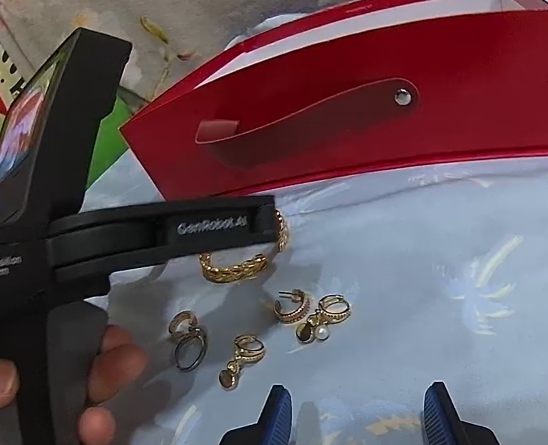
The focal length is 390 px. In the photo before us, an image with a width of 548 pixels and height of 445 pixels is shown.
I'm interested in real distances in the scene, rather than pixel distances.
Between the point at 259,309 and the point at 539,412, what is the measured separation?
136 millimetres

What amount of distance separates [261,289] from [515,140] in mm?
175

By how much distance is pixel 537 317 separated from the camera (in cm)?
11.8

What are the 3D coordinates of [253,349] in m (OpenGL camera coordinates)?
(-0.011, -0.056, -0.169)

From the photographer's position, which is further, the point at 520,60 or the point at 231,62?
the point at 231,62

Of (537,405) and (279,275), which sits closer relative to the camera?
(537,405)

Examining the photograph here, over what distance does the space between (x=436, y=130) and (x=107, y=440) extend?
0.778 feet

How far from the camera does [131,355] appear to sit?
0.485 feet

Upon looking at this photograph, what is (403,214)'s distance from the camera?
198 millimetres

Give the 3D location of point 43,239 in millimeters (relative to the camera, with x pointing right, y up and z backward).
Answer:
(-73, -1, -106)

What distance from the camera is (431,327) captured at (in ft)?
0.451

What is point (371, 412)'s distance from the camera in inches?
4.77

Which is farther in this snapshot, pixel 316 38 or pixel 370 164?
pixel 316 38

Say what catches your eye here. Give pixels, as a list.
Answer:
- bracelet [236,270]

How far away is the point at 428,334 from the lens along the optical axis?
0.446 feet

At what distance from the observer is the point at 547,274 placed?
0.130m

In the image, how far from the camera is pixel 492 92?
0.618 ft

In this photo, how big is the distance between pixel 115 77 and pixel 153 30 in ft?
1.807
